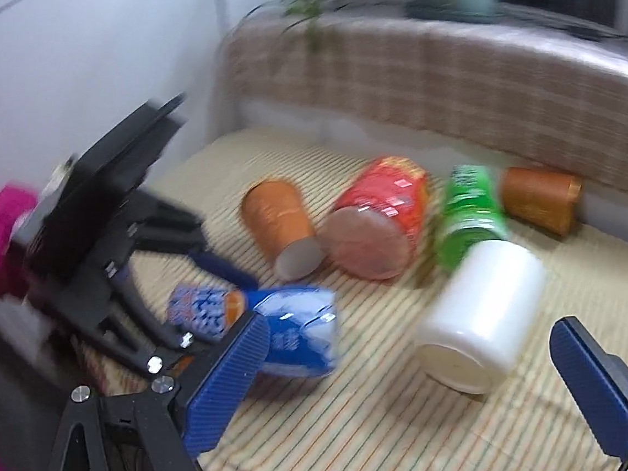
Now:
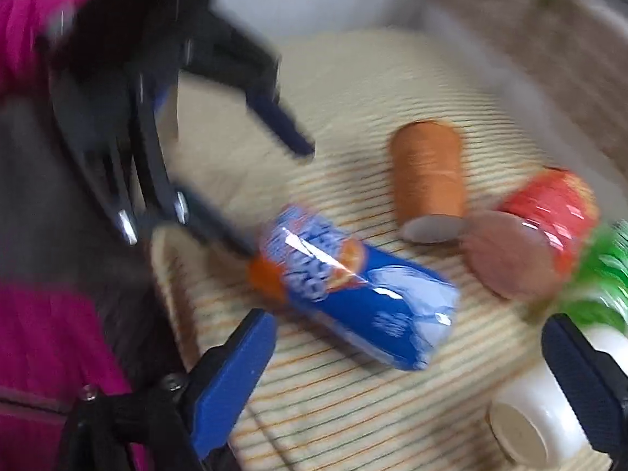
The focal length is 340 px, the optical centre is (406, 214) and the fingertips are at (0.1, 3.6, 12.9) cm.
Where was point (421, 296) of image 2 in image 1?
[301, 308]
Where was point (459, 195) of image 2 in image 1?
[306, 222]
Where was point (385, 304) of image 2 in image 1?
[276, 327]
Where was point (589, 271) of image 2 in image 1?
[443, 217]
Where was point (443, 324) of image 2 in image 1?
[329, 321]
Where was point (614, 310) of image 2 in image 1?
[477, 228]
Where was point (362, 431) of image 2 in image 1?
[327, 438]
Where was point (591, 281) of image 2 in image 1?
[446, 221]
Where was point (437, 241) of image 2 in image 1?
[314, 268]
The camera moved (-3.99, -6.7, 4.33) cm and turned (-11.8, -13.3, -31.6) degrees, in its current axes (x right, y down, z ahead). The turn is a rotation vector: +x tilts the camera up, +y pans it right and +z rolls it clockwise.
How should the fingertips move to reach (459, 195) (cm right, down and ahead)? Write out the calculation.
Match in image 1: (306, 222)
Lens distortion: small
With the camera's turn undone = (306, 222) rotated by (11.8, 13.3, 31.6) degrees = (412, 123)
Disparity in y = 123 - 195 = -72 px
Pixels from centre = 123 - 214 = -91 px
Depth = (focal length * move down - pixels from centre * move ahead) / disparity = (340 * (-6.7) - (-91) * 4.33) / (-72) = (-2278 - (-394.03)) / (-72) = -1883.97 / (-72) = 26.2 cm
Right of the camera = (x - centre x) * depth / focal length = (459 - 406) * 26.2 / 340 = 4.1 cm
Down from the camera = (y - centre y) * depth / focal length = (195 - 214) * 26.2 / 340 = -1.5 cm
From the fingertips = (right, down, depth) - fingertips = (4.1, -1.5, 26.2) - (0.1, 3.6, 12.9) = (4.0, -5.1, 13.3) cm
Would closing now pinch that exact spot? no
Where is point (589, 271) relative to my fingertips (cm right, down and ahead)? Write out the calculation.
Match in image 1: (443, 217)
Lens distortion: too large to triangulate
Estimated depth ≈ 24.9 cm
Right of the camera ≈ 15.2 cm
Down from the camera ≈ 4.8 cm
From the fingertips = (right, down, depth) - fingertips = (15.2, 4.8, 24.9) - (0.1, 3.6, 12.9) = (15.1, 1.2, 12.0) cm
Would closing now pinch that exact spot? no
